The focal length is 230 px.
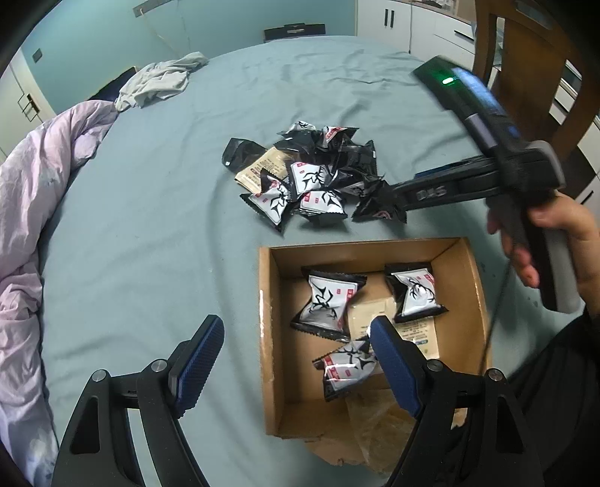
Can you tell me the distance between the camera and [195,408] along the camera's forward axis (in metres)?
0.180

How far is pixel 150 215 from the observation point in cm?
27.6

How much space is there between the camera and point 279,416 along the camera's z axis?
134 millimetres

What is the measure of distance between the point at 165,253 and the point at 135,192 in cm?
15.3

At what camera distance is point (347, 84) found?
0.384 metres

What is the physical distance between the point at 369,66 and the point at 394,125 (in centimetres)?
30.2

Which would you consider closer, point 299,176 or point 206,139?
point 299,176

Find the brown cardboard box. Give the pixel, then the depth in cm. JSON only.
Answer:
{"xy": [476, 285], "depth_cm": 14.7}

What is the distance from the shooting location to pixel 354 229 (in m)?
0.250

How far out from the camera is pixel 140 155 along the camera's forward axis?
1.129ft

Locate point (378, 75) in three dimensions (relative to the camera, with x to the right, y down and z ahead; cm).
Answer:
(19.3, -43.6, 40.9)

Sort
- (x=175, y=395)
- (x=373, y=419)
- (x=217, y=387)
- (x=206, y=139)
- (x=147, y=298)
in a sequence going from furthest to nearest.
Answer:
(x=206, y=139)
(x=147, y=298)
(x=217, y=387)
(x=373, y=419)
(x=175, y=395)

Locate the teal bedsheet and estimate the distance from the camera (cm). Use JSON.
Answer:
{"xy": [150, 224], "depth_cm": 27.0}

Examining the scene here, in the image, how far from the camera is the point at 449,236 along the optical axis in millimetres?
239

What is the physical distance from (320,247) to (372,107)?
0.340m

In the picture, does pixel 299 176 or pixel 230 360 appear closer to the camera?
pixel 230 360

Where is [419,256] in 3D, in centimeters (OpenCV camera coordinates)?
(11.2, 0.1, 19.5)

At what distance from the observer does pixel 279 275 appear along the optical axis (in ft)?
0.667

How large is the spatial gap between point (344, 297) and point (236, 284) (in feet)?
0.360
